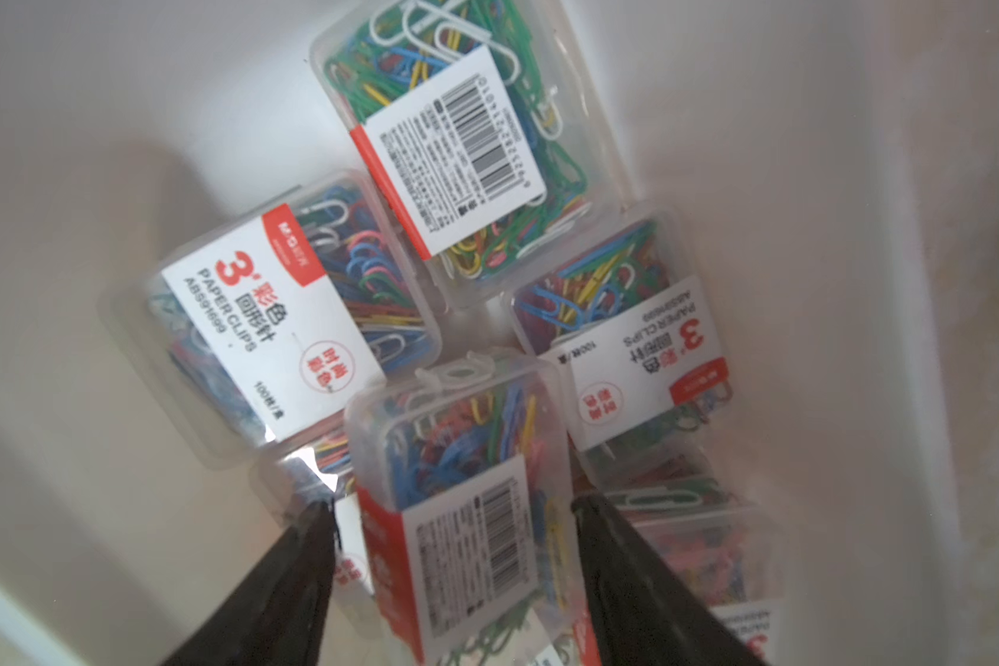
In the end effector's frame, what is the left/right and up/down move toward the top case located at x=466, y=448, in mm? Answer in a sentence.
Go 2 millimetres to the right and 21 millimetres up.

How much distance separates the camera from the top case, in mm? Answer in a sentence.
The depth is 89 millimetres.

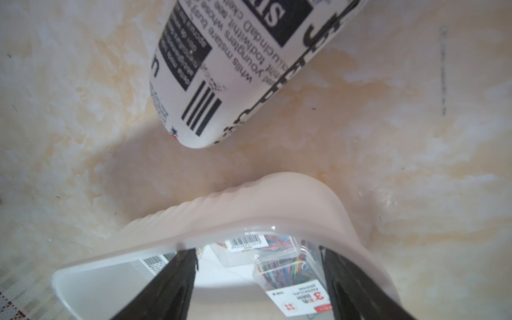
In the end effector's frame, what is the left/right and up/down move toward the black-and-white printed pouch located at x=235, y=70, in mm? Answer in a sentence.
Go 11 millimetres to the left and 85 millimetres up.

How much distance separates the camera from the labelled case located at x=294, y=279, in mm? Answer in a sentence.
The depth is 155 millimetres.

